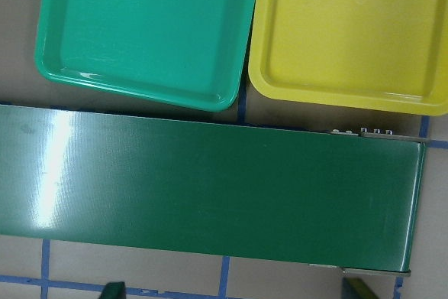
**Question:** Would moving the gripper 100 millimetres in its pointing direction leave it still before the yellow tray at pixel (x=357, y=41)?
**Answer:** yes

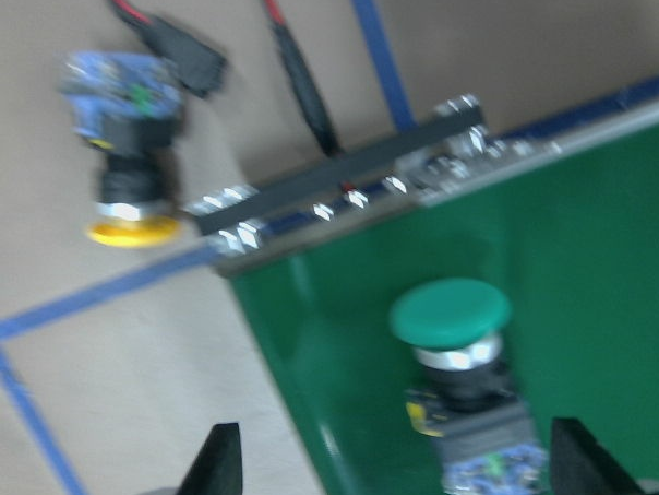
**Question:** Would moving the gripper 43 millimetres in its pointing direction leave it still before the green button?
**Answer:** no

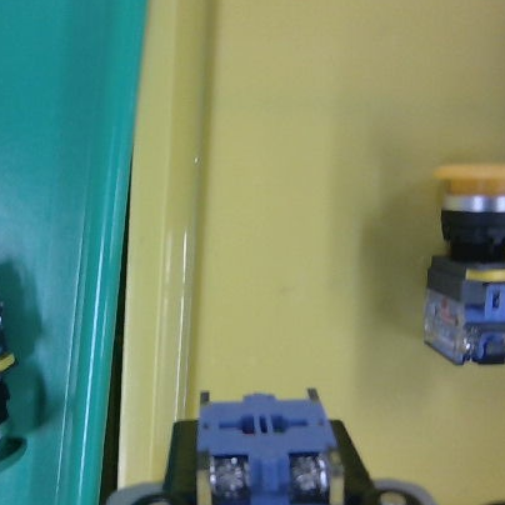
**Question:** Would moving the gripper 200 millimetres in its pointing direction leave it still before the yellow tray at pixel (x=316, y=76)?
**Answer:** no

